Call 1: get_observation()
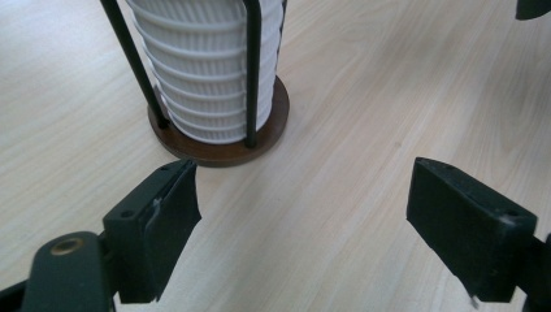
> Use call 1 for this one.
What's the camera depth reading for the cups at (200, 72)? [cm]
about 14.3 cm
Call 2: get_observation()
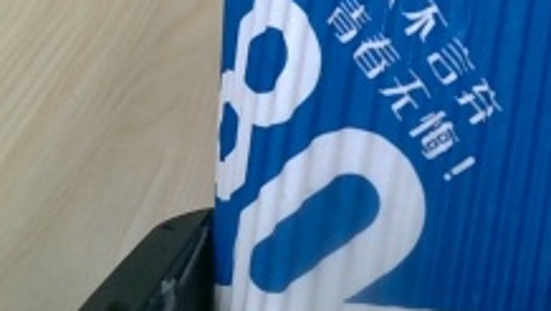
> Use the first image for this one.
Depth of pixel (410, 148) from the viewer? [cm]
about 23.1 cm
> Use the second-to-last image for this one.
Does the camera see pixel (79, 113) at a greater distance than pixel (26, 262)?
yes
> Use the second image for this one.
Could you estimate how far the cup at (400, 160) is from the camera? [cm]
about 6.3 cm
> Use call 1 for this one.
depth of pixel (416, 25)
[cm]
about 32.9 cm
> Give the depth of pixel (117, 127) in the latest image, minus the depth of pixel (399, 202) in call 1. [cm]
4.2 cm
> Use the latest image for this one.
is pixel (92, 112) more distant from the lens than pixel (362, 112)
yes
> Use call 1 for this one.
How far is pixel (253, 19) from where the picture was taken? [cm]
about 11.9 cm
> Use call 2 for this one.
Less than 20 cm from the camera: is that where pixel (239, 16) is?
yes
